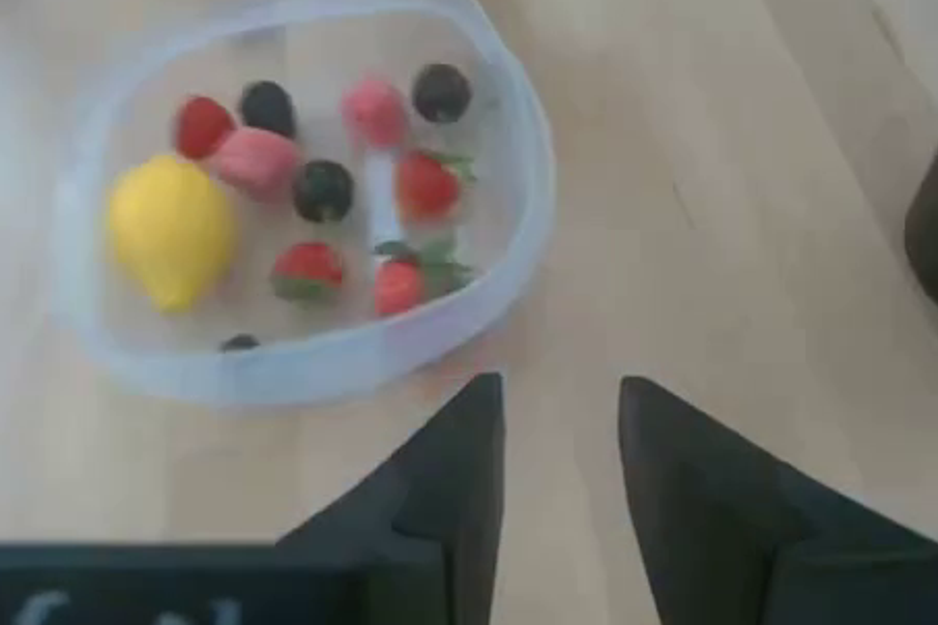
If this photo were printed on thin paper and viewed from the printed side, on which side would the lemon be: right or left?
Left
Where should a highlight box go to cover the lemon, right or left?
Left
